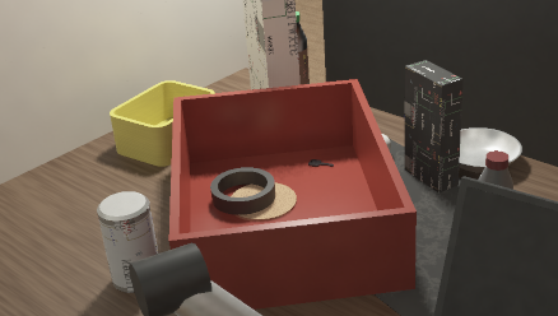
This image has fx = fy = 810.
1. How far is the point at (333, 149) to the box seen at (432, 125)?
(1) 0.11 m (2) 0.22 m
(2) 0.22 m
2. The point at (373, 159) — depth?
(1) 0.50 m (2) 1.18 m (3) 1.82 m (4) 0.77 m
(2) 1.18 m
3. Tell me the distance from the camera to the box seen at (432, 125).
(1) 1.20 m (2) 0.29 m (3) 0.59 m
(1) 1.20 m
